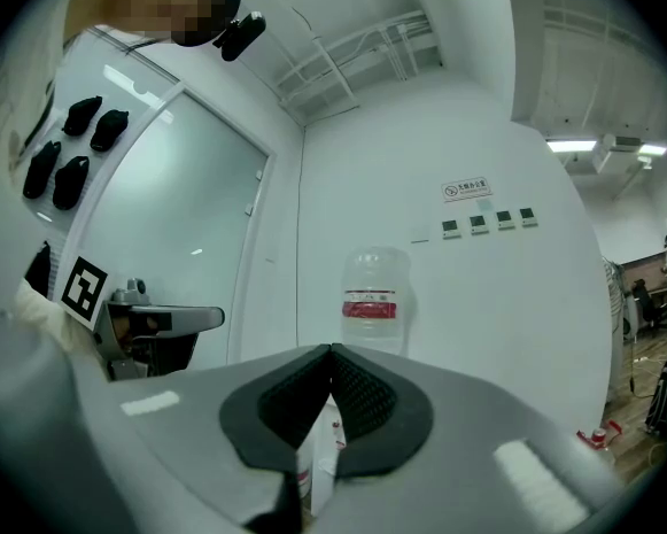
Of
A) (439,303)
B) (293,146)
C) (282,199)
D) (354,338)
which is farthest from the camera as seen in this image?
(293,146)

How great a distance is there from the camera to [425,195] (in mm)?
848

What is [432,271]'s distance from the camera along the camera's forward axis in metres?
0.755

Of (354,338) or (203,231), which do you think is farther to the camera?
(203,231)

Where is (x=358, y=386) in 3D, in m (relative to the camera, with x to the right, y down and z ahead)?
(0.013, 0.063, 0.082)

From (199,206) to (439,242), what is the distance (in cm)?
139.5

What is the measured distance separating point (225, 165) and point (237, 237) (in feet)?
1.828

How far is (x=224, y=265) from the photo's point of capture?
3.274ft

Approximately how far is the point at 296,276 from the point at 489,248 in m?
1.100

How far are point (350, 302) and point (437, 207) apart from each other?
67.1 centimetres

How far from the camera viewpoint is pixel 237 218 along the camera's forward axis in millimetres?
1094

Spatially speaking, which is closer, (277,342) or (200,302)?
(200,302)

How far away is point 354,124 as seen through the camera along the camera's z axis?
1.311 meters

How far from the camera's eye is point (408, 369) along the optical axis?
0.258ft

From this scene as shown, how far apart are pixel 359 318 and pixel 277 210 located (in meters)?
1.124

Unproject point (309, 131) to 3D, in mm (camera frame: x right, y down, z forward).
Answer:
(-276, -1563, 1666)

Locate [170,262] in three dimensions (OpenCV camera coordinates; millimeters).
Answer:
(-900, -13, 746)

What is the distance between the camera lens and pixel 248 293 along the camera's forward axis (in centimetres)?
108.8

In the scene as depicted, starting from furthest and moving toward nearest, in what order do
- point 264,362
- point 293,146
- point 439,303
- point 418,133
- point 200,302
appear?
1. point 293,146
2. point 418,133
3. point 200,302
4. point 439,303
5. point 264,362

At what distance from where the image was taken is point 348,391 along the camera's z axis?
8.9 centimetres

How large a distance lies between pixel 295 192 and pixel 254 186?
0.357m

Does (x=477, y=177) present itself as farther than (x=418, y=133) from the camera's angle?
No

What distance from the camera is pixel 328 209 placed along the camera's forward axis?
117.0cm
